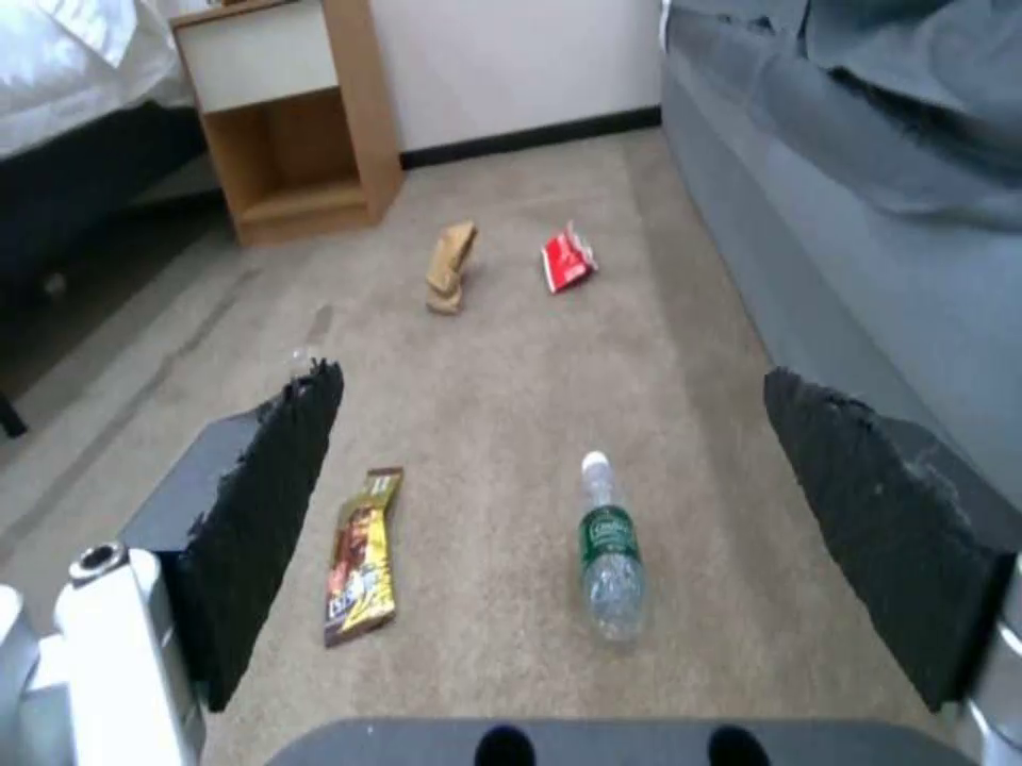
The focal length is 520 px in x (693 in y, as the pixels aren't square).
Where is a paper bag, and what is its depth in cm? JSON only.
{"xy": [448, 266], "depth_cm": 99.6}
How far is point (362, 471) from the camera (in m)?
0.731
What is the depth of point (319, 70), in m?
1.252
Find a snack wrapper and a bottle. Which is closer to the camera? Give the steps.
Snack wrapper: at (362, 556), depth ≈ 59.7 cm
Bottle: at (611, 550), depth ≈ 48.7 cm
Compare the depths: 48.7 < 59.7
Closer: bottle
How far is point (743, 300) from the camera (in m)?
0.865
